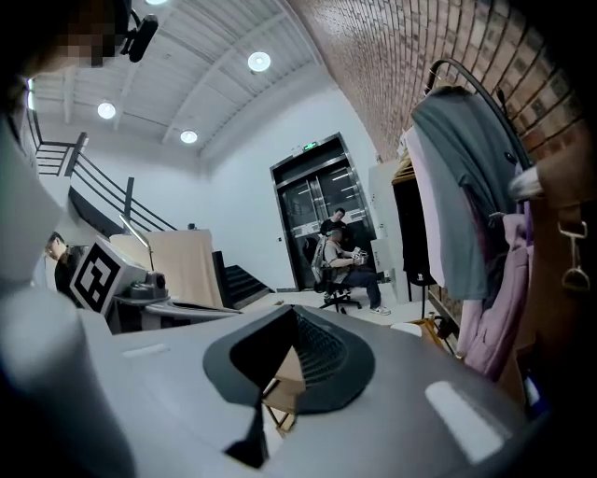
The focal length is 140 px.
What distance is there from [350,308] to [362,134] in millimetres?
3388

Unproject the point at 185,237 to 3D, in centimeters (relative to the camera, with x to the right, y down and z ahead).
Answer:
(-213.6, 5.2, 230.6)

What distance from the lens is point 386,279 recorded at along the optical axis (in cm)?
236.9

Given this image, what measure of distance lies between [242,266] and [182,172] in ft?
12.70

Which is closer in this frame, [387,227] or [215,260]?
[387,227]

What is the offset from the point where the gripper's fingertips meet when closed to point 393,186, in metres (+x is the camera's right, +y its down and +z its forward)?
(0.703, -0.401, 0.751)

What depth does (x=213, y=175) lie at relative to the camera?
4.46 metres

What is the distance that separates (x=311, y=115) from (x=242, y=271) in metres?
4.74

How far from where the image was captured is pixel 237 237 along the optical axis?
160.35 inches

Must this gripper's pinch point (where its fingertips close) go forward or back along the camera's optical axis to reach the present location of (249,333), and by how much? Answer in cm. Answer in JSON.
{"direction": "back", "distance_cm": 4.2}

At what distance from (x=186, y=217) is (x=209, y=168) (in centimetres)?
215.7

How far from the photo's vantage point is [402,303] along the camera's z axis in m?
1.48

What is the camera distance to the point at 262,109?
3474mm

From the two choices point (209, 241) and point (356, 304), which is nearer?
point (356, 304)

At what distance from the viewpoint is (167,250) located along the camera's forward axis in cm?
200.5

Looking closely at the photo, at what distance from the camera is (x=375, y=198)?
1.87 metres

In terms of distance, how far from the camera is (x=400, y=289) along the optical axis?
59.35 inches

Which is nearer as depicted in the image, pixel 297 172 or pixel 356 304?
pixel 356 304

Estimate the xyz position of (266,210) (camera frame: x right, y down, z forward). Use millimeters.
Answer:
(-771, -639, 3597)

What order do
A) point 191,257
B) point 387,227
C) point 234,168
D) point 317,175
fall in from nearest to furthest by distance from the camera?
1. point 387,227
2. point 191,257
3. point 317,175
4. point 234,168

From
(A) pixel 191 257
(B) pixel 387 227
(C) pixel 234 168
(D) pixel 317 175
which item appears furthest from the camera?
(C) pixel 234 168

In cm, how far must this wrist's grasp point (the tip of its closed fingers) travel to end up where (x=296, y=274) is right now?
336.7

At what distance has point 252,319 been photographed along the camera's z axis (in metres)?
0.08

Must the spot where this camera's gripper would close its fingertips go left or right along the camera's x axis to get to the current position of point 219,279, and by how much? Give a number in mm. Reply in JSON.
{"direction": "left", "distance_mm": 1510}

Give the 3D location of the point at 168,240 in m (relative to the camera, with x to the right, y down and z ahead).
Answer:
(-2.329, 0.100, 2.050)

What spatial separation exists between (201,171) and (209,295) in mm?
4550

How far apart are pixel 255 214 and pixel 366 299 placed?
128.17 inches
